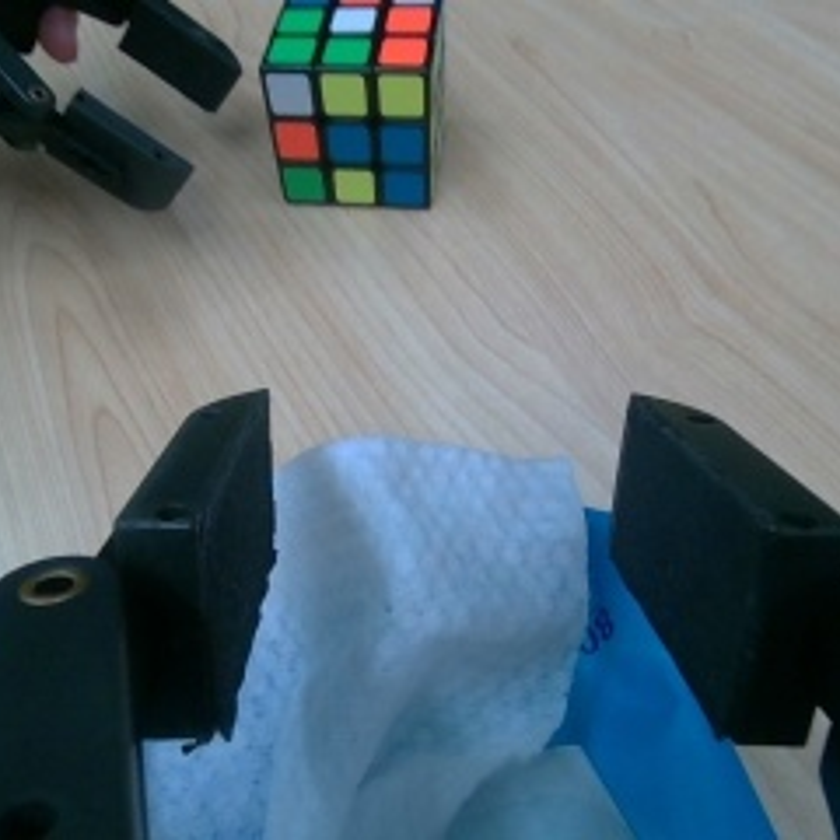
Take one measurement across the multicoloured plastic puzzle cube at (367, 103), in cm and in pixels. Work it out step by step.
True size ≈ 5.7 cm
Opposite edges: (267, 103), (439, 103)
Size in pixels = 439 - 267 = 172 px
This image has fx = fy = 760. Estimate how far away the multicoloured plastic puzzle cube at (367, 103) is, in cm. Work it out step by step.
Depth = focal length × true size / size in pixels = 760 × 5.7 / 172 = 25.2 cm
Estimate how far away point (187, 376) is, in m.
0.247
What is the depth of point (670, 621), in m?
0.087
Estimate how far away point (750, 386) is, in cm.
22.7
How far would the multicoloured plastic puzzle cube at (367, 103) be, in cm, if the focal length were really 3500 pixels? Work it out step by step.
Depth = focal length × true size / size in pixels = 3500 × 5.7 / 172 = 116.0 cm
